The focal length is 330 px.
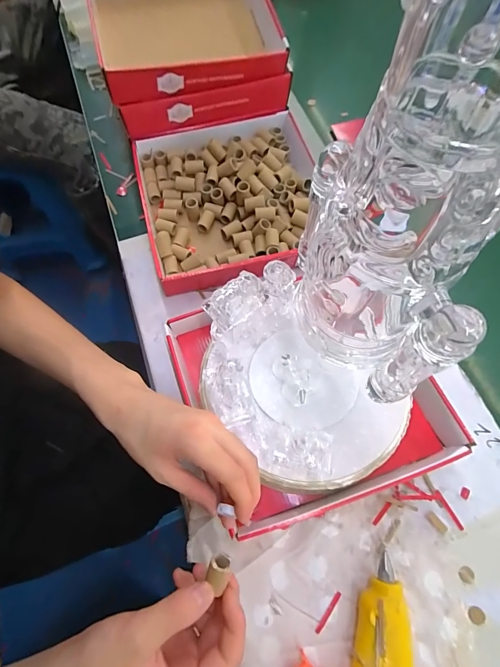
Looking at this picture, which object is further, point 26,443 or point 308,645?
point 26,443

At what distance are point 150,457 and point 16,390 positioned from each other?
249mm

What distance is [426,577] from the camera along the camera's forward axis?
1.019 ft

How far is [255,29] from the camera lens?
509mm

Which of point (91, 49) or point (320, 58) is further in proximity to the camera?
point (320, 58)

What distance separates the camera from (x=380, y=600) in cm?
27.5

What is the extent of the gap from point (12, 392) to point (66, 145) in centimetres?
58.4

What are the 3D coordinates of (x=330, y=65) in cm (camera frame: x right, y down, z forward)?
(15.6, -54.3, 75.0)

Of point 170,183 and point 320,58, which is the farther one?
point 320,58

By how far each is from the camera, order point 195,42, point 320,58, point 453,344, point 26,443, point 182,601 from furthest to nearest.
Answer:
point 320,58 > point 195,42 > point 26,443 > point 182,601 > point 453,344

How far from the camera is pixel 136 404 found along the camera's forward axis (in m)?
0.275

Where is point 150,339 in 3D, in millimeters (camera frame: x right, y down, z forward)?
(-126, 11, 398)

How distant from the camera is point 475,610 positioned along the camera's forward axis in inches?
11.89

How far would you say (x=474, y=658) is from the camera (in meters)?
0.287

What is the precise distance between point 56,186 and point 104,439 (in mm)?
713

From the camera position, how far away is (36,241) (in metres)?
1.111

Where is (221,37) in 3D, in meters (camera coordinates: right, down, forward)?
(-0.047, -0.422, 0.514)

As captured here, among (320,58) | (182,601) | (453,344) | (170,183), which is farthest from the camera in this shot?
(320,58)

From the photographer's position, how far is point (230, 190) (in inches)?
18.04

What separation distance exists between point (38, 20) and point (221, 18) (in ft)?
2.408

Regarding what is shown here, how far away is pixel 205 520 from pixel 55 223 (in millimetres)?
1140

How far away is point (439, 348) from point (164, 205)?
0.415 metres

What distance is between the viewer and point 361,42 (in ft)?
2.335
